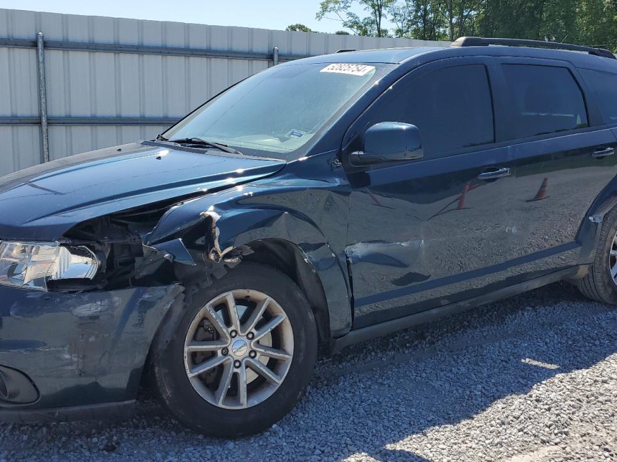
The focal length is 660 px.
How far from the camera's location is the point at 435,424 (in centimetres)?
326

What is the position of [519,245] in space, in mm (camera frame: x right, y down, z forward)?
(1344, 92, 4199)

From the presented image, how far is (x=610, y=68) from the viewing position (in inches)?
200

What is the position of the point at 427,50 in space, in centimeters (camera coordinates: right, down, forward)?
(73, -110, 398)

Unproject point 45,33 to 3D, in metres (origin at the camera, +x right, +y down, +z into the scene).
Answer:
(-3.72, -2.80, 9.14)

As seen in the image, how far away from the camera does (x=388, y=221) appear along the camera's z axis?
3.49 meters

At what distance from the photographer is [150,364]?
112 inches

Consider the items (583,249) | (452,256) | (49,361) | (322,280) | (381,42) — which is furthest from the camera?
(381,42)

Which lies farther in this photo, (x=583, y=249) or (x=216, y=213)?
(x=583, y=249)

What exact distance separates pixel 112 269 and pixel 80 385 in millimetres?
496

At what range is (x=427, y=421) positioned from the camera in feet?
10.8

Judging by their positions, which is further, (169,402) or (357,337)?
(357,337)

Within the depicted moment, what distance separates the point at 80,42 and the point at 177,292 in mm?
7698

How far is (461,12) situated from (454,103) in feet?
174

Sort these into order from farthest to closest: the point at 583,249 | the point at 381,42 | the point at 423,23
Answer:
the point at 423,23, the point at 381,42, the point at 583,249

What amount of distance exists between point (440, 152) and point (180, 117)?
7061mm

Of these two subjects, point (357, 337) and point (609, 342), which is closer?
point (357, 337)

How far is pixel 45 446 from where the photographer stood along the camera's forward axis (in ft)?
9.90

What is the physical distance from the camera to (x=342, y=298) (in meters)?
3.33

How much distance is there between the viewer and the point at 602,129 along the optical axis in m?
4.78

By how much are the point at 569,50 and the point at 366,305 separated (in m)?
2.90

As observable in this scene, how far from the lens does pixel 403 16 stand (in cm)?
5892

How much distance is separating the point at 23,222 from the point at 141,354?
0.76 m
